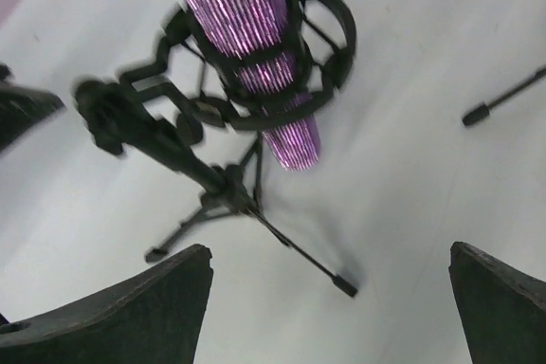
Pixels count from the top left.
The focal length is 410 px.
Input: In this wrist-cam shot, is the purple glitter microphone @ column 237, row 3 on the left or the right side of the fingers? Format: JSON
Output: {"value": "left"}
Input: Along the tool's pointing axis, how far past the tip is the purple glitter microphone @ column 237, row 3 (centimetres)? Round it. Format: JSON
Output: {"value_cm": 8}
